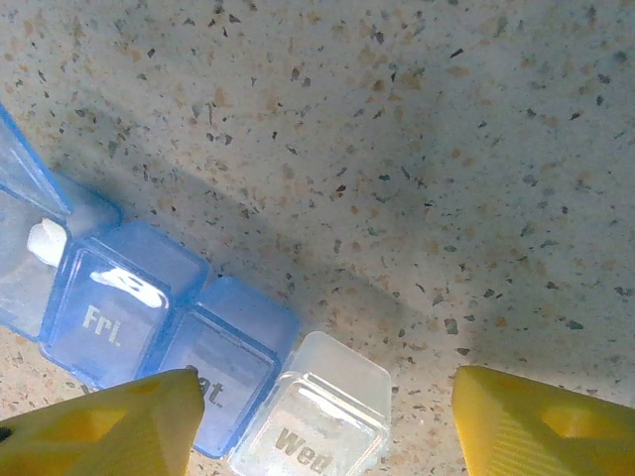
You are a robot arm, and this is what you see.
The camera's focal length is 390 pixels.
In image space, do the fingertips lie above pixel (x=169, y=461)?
Yes.

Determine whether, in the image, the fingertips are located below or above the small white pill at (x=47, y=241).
The fingertips appear below the small white pill at (x=47, y=241) in the image.

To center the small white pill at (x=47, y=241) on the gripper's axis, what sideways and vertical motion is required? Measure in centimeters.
Move the gripper 7.6 centimeters left and 2.5 centimeters up.

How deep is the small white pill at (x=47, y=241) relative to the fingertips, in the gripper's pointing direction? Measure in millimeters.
About 27 millimeters along the axis.

